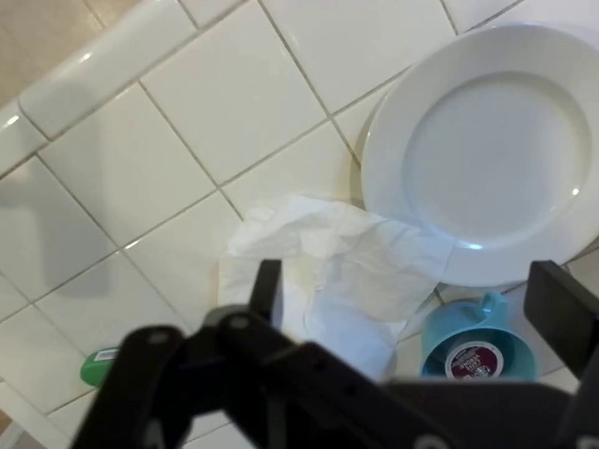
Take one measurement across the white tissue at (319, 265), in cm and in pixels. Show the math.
Real span ≈ 18.1 cm
Edge pixels: (240, 227), (415, 311)
Span in pixels = √((415 − 240)² + (311 − 227)²) = 194 px
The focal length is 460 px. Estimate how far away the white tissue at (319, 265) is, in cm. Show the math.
Distance from the camera = focal length × real span ÷ span in pixels = 460 × 18.1 ÷ 194 = 42.9 cm
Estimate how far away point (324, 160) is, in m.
0.38
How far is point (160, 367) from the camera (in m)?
0.10
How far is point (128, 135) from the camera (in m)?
0.37
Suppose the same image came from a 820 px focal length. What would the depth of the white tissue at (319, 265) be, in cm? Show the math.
Distance from the camera = focal length × real span ÷ span in pixels = 820 × 18.1 ÷ 194 = 76.5 cm
